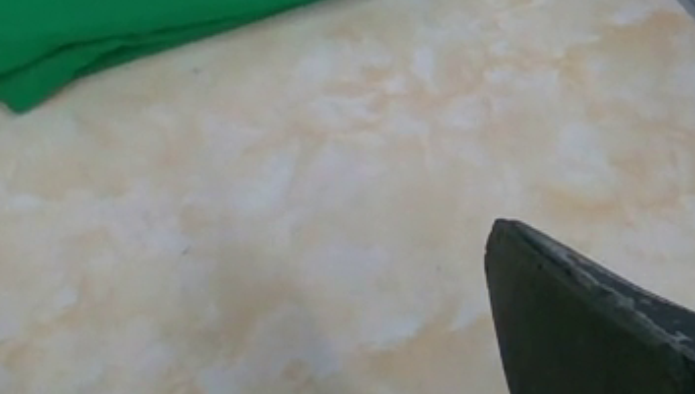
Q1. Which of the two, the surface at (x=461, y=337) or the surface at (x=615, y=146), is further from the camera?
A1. surface at (x=615, y=146)

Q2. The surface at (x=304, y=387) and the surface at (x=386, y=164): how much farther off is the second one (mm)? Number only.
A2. 36

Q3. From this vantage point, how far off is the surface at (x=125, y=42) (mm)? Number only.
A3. 249

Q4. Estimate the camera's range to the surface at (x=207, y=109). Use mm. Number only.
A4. 256

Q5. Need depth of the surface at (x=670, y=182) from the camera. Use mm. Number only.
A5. 268

